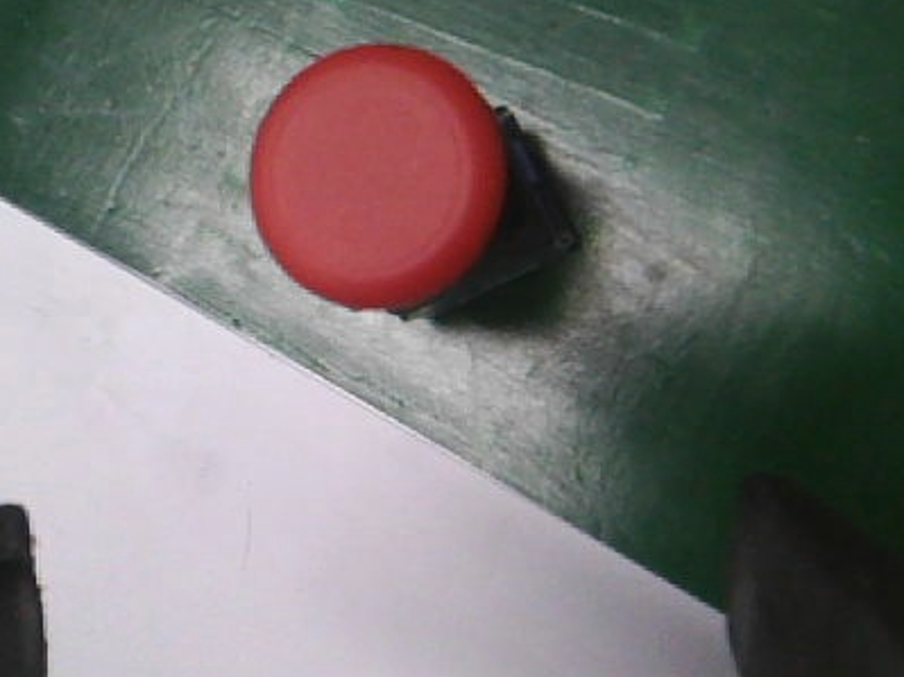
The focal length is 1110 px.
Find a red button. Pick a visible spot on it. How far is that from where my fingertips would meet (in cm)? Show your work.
Where the fingertips would meet: pixel (402, 578), depth ≈ 11.7 cm
Red button: pixel (377, 168), depth ≈ 15.2 cm
Forward = object depth - fingertip depth = 15.2 - 11.7 = 3.5 cm
Right of the fingertips ≈ -0.3 cm
Down from the fingertips ≈ -4.6 cm
Straight-line distance = √(forward² + right² + down²) = √(3.5² + (-0.3)² + (-4.6)²) = 5.8 cm
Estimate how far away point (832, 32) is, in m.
0.214
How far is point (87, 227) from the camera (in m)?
0.255
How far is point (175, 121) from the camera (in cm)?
25.1
